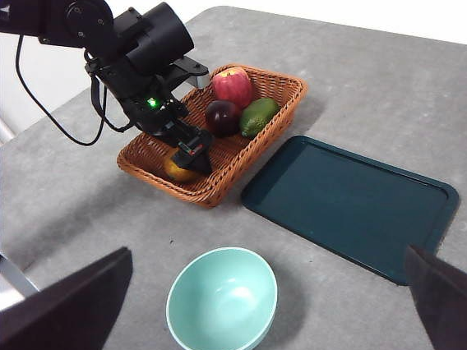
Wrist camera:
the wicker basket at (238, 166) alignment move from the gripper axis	left by 4.2 cm and down by 11.3 cm
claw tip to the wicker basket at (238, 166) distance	40.0 cm
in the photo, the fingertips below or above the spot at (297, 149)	below
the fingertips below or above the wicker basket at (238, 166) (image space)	below
